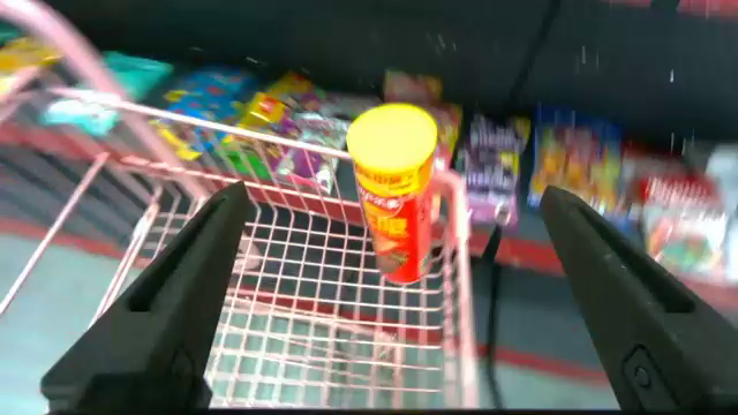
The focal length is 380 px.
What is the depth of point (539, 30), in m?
0.609
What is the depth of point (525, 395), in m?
0.860
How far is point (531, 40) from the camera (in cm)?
62.4
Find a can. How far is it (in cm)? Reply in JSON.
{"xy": [393, 189], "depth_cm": 30.5}
